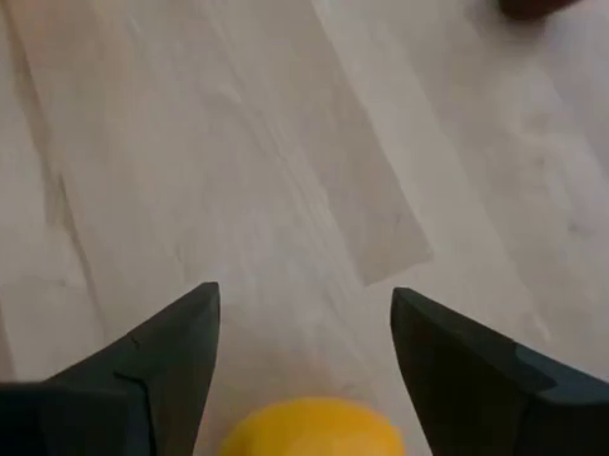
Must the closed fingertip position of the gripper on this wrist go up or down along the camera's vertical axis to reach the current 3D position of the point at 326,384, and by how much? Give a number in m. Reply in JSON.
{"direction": "down", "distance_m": 0.064}

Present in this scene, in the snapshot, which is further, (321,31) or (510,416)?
(321,31)

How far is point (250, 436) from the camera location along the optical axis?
0.543ft

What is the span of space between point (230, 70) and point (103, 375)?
0.776ft

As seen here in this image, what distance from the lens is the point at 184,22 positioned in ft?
0.861

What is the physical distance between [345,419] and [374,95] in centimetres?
19.8

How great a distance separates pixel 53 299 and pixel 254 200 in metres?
0.120

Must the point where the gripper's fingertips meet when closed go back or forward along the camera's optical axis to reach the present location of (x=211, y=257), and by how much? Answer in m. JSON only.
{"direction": "forward", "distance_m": 0.117}

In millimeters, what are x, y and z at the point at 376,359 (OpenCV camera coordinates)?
(39, 72, 229)

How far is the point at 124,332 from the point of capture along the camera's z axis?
0.207 metres

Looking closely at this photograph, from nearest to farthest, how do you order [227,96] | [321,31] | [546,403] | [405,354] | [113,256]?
[546,403] → [405,354] → [113,256] → [227,96] → [321,31]

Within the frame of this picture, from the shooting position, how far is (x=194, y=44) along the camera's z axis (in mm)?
259

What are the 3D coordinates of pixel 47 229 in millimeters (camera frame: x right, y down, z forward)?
(-140, 1, 213)

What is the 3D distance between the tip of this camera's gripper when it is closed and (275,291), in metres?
0.121

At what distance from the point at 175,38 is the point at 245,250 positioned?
0.146 metres

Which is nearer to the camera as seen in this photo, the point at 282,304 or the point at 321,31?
the point at 282,304

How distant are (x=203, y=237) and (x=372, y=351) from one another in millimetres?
113

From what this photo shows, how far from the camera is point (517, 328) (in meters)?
0.250

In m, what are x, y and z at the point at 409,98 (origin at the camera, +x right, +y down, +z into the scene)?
(0.069, -0.086, 0.279)

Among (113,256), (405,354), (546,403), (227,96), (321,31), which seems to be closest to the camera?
(546,403)

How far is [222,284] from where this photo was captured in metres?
0.224

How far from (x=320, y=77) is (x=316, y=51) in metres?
0.020

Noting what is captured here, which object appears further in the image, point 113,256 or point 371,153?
point 371,153

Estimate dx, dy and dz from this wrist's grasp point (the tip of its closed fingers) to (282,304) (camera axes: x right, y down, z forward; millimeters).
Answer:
(-15, 23, 117)

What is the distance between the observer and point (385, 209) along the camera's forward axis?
0.254 meters

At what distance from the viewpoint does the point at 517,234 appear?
10.48 inches

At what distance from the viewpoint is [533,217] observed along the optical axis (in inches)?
10.71
